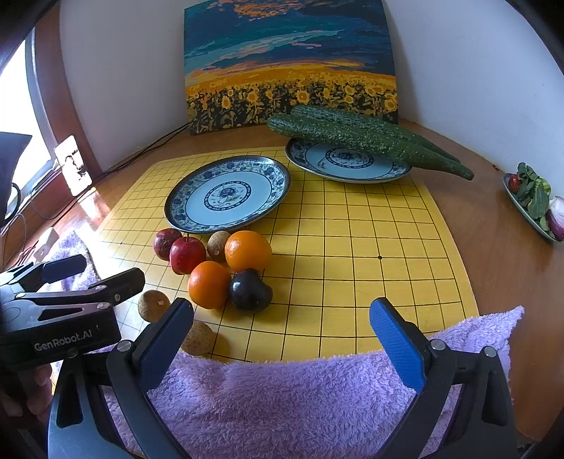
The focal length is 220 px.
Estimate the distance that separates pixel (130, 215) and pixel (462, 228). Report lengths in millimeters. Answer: About 421 mm
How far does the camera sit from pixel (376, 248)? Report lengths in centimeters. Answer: About 17 cm
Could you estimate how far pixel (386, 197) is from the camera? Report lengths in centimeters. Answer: About 22 cm
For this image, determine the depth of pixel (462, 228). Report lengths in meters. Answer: About 0.18 m
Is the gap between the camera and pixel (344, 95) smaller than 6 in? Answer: No
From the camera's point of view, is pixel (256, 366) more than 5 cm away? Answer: Yes
